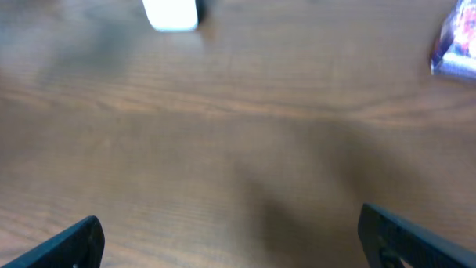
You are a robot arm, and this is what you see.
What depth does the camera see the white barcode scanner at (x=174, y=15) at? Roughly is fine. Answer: about 41 cm
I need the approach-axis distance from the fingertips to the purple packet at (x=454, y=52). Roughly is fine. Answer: about 21 cm
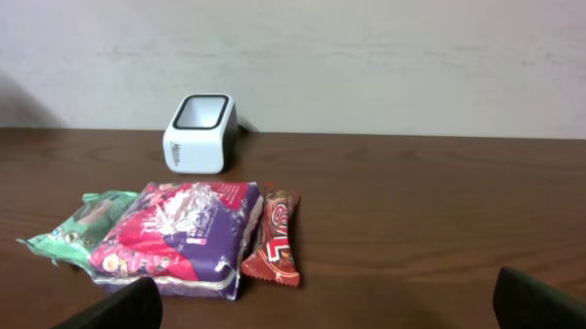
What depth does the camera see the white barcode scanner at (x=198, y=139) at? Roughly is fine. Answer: about 46 cm
